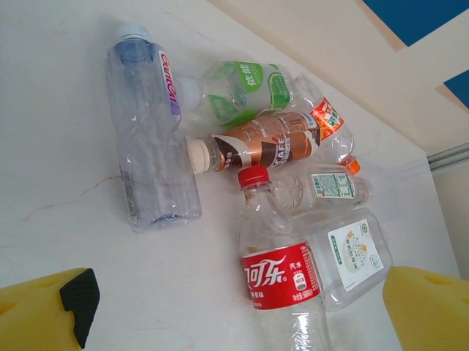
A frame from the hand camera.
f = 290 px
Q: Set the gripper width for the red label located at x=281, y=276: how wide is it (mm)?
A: 59 mm
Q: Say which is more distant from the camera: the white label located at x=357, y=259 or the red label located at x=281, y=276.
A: the white label
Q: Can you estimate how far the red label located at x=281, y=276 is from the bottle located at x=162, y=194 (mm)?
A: 118 mm
